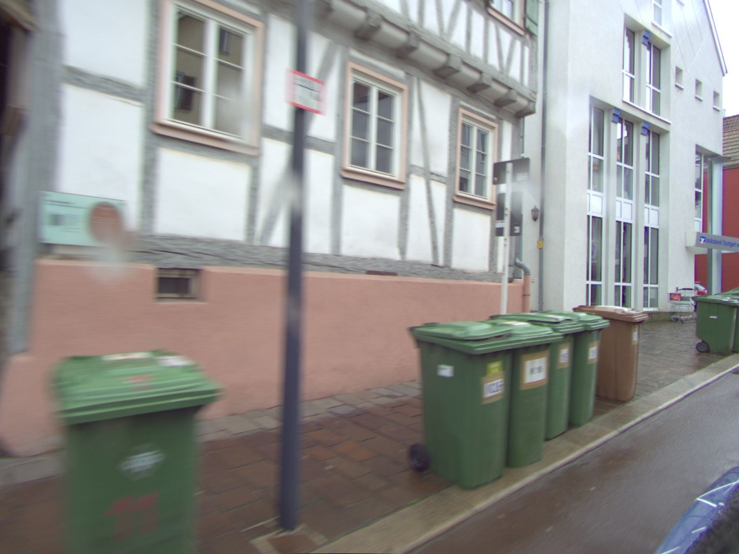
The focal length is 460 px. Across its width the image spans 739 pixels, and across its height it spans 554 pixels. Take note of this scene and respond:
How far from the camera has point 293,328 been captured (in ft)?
16.2

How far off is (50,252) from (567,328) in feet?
14.4

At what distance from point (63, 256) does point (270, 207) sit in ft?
6.58

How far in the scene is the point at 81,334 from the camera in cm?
359

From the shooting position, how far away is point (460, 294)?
6.85m

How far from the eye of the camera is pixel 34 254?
137 inches

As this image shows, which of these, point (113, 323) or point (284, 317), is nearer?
point (113, 323)

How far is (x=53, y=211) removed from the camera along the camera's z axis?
3520 millimetres

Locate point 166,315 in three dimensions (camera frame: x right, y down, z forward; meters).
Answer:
(-1.83, 0.33, 4.04)

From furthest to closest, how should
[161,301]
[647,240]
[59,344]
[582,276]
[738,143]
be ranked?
1. [738,143]
2. [647,240]
3. [582,276]
4. [161,301]
5. [59,344]

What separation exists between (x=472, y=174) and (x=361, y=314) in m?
3.11

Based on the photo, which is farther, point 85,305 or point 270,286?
point 270,286

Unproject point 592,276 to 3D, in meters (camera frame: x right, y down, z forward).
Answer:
(6.34, -0.02, 13.47)

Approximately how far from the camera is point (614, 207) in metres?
13.9

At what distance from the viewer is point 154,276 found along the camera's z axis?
4.20m

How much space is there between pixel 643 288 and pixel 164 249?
1503 cm

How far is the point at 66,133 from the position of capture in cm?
364

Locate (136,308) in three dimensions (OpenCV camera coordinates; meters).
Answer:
(-2.03, 0.26, 3.87)

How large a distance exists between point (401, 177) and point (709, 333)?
283 inches

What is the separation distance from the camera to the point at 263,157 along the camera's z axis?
15.9 feet

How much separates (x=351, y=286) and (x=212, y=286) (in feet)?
5.68

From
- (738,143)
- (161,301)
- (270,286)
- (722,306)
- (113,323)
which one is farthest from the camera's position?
(738,143)
